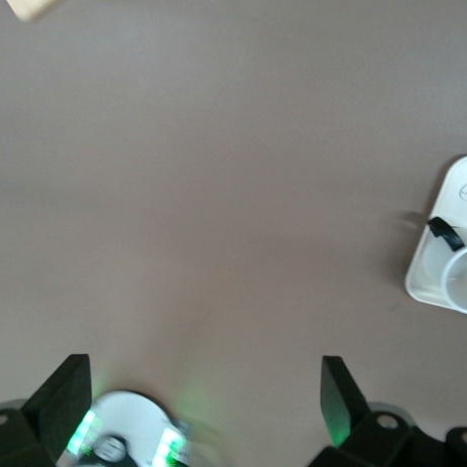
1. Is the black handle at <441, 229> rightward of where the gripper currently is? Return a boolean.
True
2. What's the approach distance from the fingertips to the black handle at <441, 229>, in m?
Roughly 0.330 m
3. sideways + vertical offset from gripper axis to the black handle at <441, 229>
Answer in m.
Right 0.275 m / up 0.033 m
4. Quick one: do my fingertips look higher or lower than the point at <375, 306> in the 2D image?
Lower
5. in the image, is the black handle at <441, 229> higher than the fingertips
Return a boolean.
True
